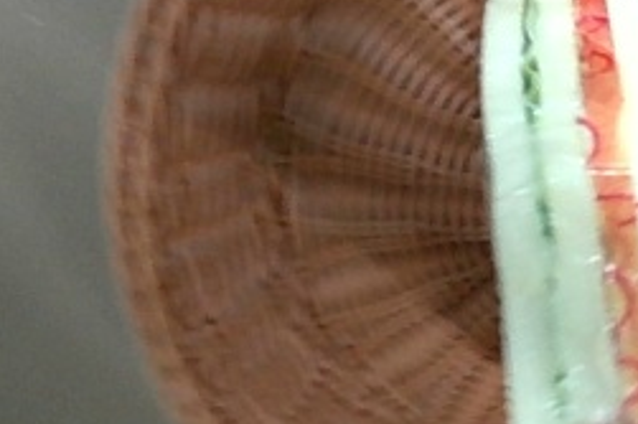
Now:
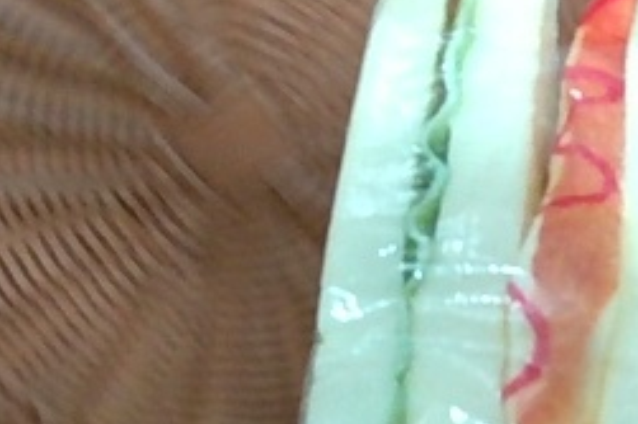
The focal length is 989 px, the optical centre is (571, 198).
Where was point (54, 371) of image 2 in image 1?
[426, 380]
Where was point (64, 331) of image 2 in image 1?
[435, 346]
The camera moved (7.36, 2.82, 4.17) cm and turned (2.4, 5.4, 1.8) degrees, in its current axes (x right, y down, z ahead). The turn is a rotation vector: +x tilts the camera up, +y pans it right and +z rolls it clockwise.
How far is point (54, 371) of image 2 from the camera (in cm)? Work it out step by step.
In image 1: (426, 380)
Lens distortion: small
Without the rotation = (426, 380) rotated by (-2.4, -5.4, -1.8) degrees = (334, 433)
Disparity in x = 334 - 54 = 280 px
Pixels from centre = 334 - 571 = -237 px
Depth = (focal length * move right - pixels from centre * move ahead) / disparity = (989 * 7.36 - (-237) * 4.17) / 280 = (7279.04 - (-988.29)) / 280 = 8267.33 / 280 = 29.5 cm
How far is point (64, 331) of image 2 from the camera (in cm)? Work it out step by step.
In image 1: (435, 346)
Lens distortion: small
Without the rotation = (435, 346) rotated by (-2.4, -5.4, -1.8) degrees = (343, 397)
Disparity in x = 343 - 64 = 279 px
Pixels from centre = 343 - 571 = -228 px
Depth = (focal length * move right - pixels from centre * move ahead) / disparity = (989 * 7.36 - (-228) * 4.17) / 279 = (7279.04 - (-950.76)) / 279 = 8229.8 / 279 = 29.5 cm
